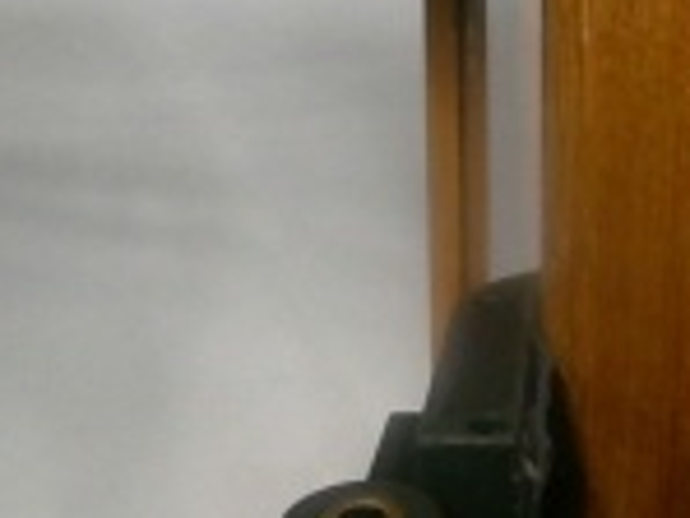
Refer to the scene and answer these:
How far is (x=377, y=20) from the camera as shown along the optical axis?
0.412 meters

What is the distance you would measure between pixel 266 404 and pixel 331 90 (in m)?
0.142

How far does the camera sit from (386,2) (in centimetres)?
42.0

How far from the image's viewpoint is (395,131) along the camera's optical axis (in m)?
0.362

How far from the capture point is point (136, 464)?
0.276 meters

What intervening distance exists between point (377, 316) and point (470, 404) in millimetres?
224

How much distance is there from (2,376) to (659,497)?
0.833 ft

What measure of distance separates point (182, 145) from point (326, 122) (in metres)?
0.050

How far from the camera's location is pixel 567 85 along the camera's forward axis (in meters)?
0.077

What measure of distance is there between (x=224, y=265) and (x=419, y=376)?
7.6cm

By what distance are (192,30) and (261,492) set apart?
0.219m

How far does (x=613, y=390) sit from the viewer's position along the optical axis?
0.259 feet

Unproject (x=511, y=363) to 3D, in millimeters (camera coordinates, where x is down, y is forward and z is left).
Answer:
(9, 84, -14)

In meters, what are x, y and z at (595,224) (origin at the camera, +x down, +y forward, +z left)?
(-0.003, 0.077, -0.019)

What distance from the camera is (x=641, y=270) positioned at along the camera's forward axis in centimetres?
7.6

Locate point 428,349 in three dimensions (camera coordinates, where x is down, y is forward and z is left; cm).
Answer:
(2.6, 29.1, -2.5)

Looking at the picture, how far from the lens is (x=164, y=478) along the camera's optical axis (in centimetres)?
27.2

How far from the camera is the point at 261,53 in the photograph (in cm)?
40.4
